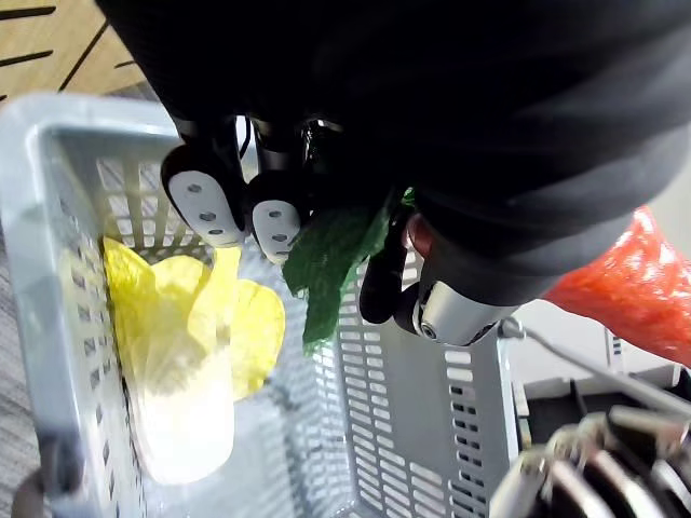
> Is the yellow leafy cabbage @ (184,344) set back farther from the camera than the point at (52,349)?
Yes
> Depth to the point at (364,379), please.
About 0.364 meters
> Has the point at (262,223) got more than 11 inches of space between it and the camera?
No
